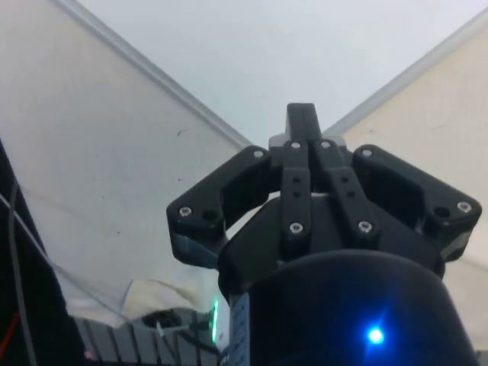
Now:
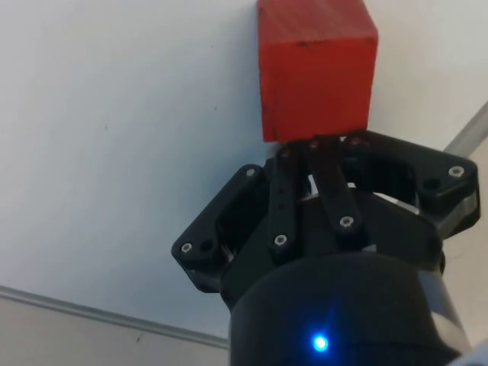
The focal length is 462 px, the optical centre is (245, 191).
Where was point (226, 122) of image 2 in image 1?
out of view
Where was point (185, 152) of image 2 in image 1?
out of view
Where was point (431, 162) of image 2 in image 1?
moved
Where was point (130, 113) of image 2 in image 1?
out of view
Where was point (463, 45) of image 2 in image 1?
out of view
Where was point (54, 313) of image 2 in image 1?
[129, 73]
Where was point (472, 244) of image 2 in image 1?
[462, 106]
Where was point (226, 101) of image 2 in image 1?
out of view
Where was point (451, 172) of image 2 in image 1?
moved
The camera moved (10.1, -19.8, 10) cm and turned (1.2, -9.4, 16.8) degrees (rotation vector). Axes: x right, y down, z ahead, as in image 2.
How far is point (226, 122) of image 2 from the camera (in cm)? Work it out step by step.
Match in image 1: out of view, so can't triangulate
Depth: about 28.6 cm
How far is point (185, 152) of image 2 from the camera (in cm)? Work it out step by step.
Match in image 1: out of view, so can't triangulate
Depth: about 30.1 cm
